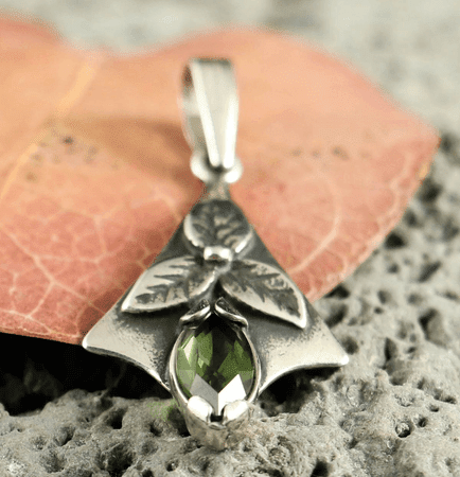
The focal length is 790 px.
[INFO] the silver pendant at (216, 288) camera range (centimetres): 6.8
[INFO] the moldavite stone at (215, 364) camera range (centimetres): 6.2
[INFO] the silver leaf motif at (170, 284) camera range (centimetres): 6.7
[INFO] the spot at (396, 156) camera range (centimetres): 8.5
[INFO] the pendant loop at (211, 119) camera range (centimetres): 8.3
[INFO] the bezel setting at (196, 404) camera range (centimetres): 5.9
